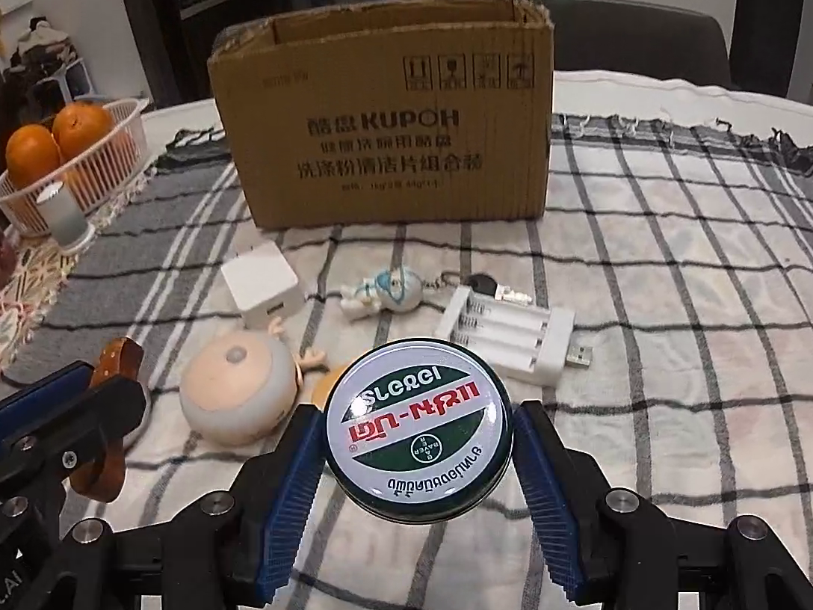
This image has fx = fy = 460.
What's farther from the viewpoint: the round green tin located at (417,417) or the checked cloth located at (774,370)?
The checked cloth
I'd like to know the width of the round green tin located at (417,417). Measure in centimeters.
Approximately 4.6 cm
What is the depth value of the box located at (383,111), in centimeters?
Approximately 28.4 cm
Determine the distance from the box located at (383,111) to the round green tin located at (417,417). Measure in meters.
Approximately 0.231 m
